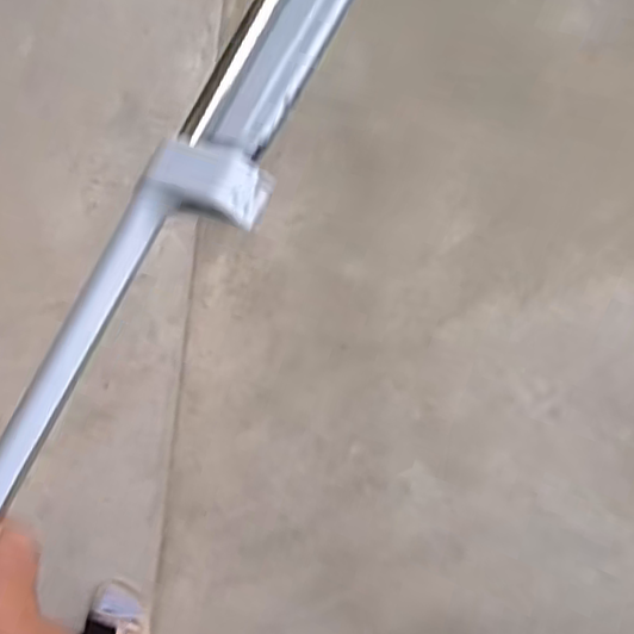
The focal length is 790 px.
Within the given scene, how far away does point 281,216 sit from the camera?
5.982 feet

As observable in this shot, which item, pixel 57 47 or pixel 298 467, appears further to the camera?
pixel 57 47

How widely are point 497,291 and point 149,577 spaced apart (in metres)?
0.993

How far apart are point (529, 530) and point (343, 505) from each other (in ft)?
1.228

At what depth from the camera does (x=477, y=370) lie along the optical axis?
1818mm

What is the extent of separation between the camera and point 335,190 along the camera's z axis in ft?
6.151

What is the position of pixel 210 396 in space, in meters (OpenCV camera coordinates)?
(-0.232, 0.166, 1.664)

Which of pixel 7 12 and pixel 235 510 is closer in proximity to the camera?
pixel 235 510

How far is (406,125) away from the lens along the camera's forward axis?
196.4 centimetres

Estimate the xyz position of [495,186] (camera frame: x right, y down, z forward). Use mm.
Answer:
(400, -315, 2032)

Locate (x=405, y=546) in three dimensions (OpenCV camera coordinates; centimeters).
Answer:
(15.7, 45.2, 165.9)

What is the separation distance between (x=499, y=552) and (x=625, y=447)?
366mm

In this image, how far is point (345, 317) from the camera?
1.816 meters

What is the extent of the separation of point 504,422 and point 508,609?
0.368 meters

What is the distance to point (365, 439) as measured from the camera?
1710 mm

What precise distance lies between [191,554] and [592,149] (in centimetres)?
134.9

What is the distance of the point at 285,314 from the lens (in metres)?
1.794

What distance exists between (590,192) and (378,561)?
1.030 m

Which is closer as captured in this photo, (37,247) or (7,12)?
(37,247)

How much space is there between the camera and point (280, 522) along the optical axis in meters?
1.615

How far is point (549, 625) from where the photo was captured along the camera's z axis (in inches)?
66.36
